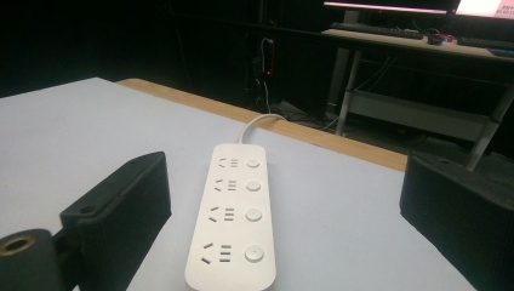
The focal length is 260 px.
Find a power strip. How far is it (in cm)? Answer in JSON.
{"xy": [230, 258], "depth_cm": 20.3}
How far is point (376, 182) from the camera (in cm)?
35.8
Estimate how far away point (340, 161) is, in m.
0.398
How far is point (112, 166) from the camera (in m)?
0.343
